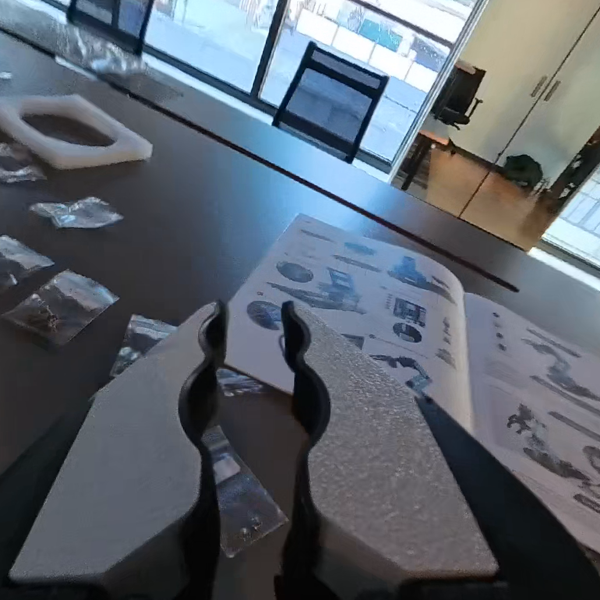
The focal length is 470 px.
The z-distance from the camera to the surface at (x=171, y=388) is 9.4cm.
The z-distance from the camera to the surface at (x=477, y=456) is 8.2cm.
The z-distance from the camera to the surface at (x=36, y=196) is 36.6cm.
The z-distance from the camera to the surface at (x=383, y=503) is 7.2cm.
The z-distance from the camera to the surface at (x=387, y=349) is 36.9cm.
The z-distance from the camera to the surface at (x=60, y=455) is 7.6cm.
